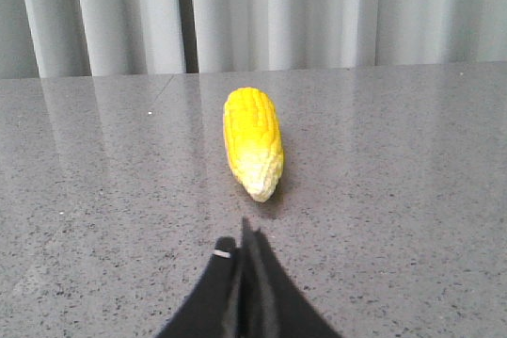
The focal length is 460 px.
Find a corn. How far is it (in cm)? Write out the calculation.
Location: (255, 140)
Edge pixels: (226, 148), (282, 140)
Span in the image = sqrt((282 - 226)^2 + (148 - 140)^2) = 57 px
Real span: about 4.4 cm
Distance from the camera = focal length * real span / span in the image = 460 * 4.4 / 57 = 35.5 cm
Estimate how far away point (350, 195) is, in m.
0.345
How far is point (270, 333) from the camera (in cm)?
7.2
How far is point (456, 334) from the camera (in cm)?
21.7
